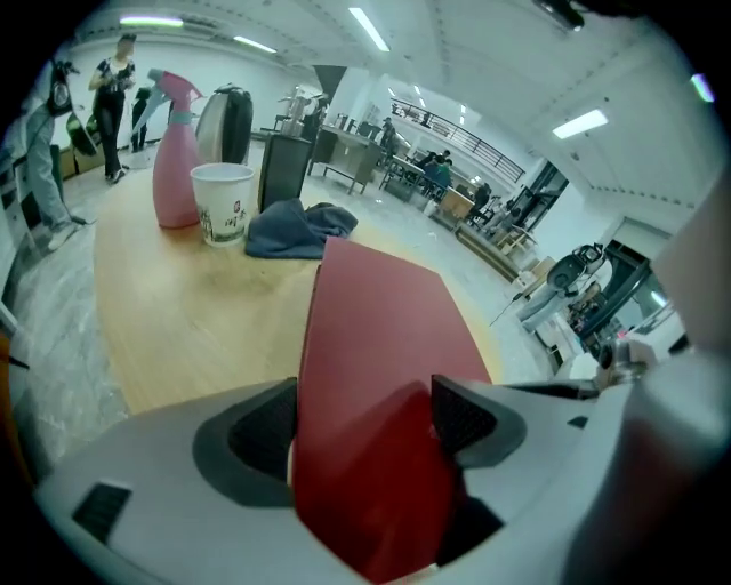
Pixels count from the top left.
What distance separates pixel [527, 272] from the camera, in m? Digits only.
2.81
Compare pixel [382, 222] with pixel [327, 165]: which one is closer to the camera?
pixel [382, 222]
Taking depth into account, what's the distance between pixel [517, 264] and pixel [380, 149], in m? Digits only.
4.07
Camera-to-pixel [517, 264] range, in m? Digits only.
3.47
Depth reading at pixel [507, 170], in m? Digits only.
3.92
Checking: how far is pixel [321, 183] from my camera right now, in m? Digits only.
2.14
